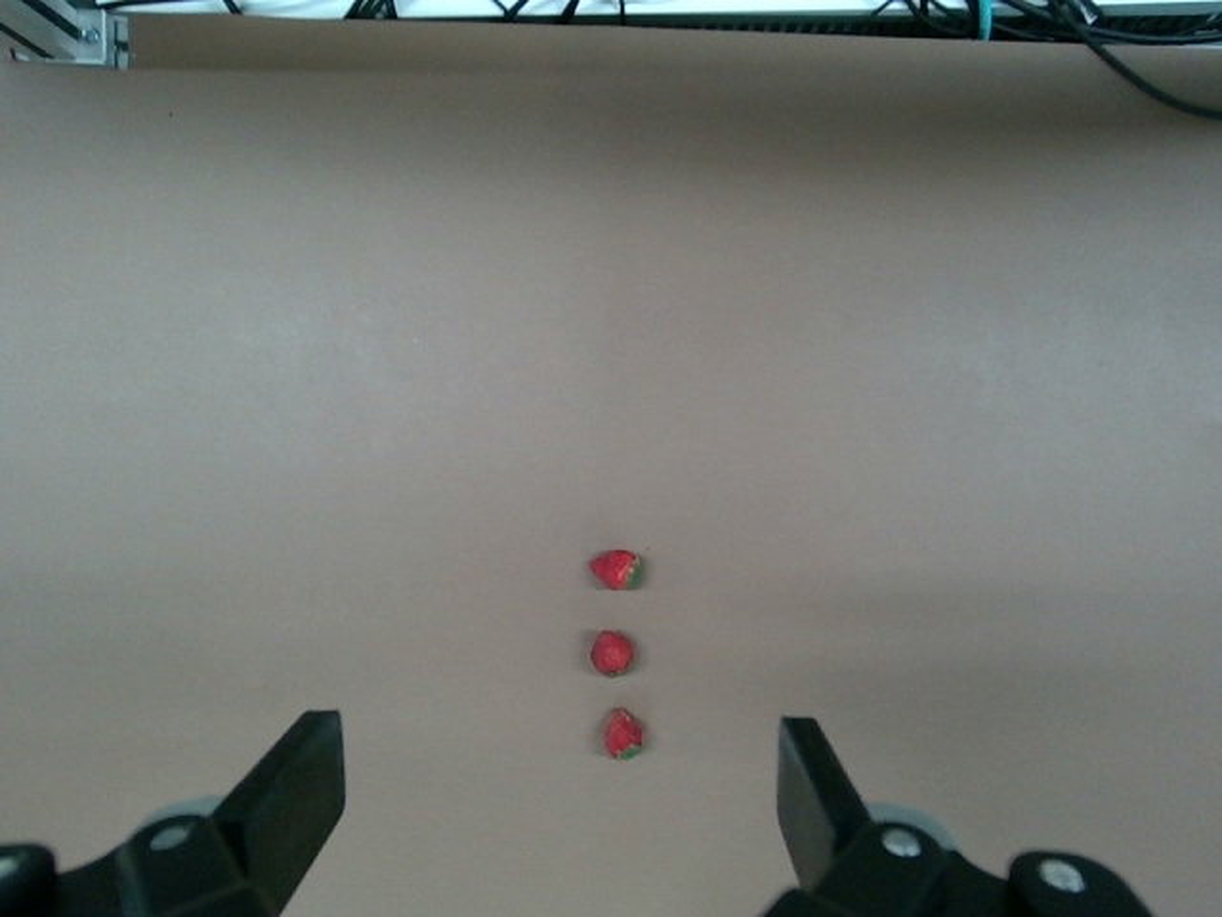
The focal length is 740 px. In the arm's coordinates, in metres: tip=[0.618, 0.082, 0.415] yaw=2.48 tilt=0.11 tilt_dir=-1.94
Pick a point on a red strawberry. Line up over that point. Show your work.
Red strawberry: at (617, 568)
Going straight down, the gripper lands at: (614, 532)
Offset right in the picture ≈ 0.003 m
Offset up in the picture ≈ -0.025 m
Picture right, in the arm's axes = (cos(yaw), sin(yaw)) = (cos(2.48), sin(2.48)) = (-0.789, 0.614)
Picture up, in the arm's axes = (-sin(yaw), cos(yaw)) = (-0.614, -0.789)
Move = offset right * picture right + offset up * picture up = 0.003 * (-0.789, 0.614) + (-0.025) * (-0.614, -0.789) = (0.013, 0.022) m
Target = tip + move = (0.618, 0.082) + (0.013, 0.022) = (0.631, 0.104) m
Distance to move = sqrt(0.013^2 + 0.022^2) = 0.026 m
Lined up before the move (within 0.02 m)? 0.026 >= 0.02, so no
